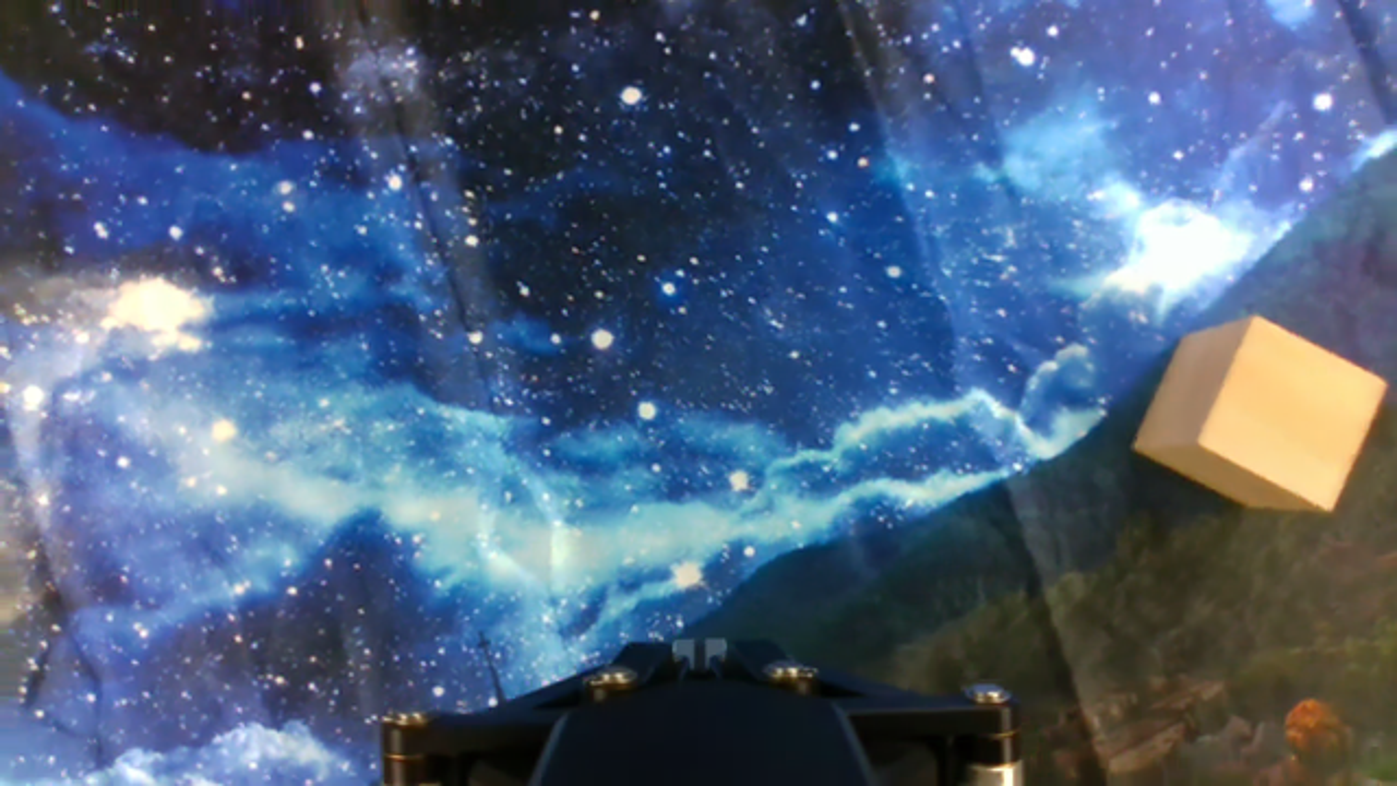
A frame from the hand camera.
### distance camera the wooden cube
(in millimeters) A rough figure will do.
401 millimeters

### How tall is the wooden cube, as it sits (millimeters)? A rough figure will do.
59 millimeters

